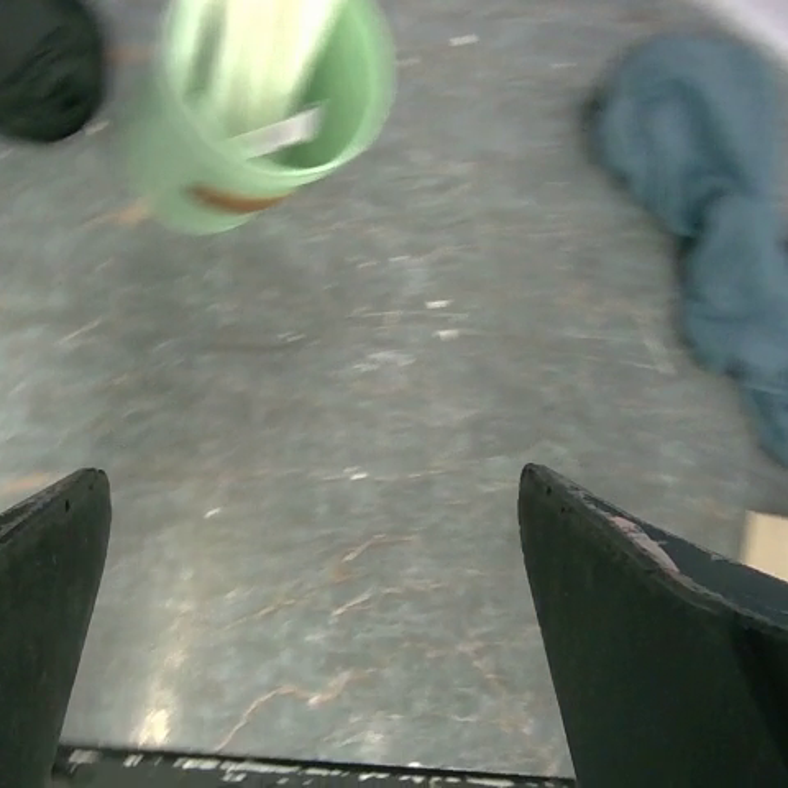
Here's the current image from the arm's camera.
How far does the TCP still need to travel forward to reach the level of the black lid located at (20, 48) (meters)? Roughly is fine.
0.32 meters
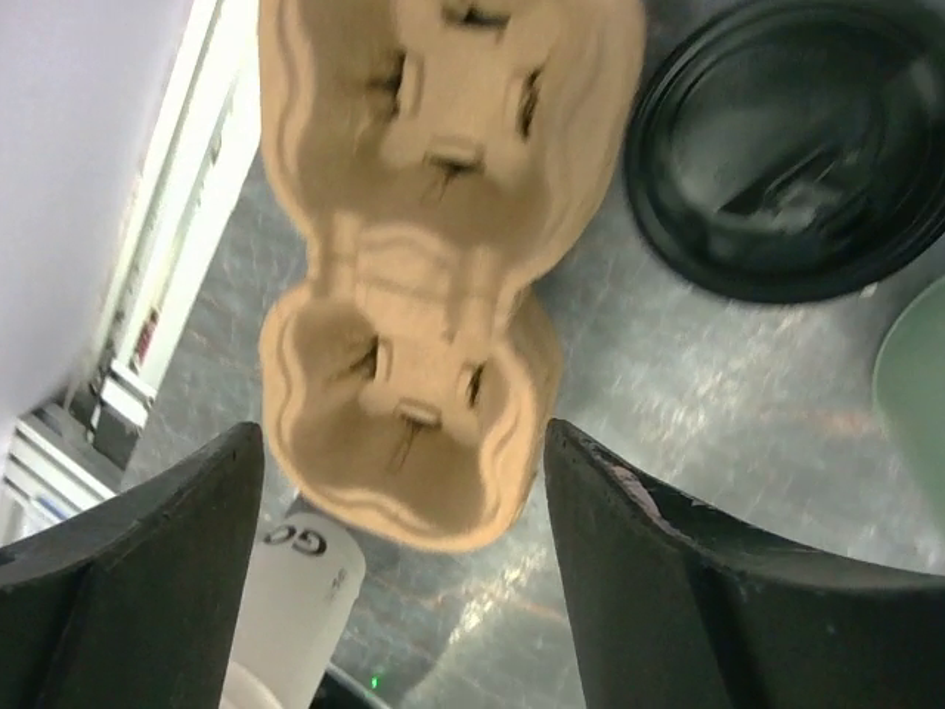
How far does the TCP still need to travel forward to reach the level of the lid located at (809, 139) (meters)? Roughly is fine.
0.09 meters
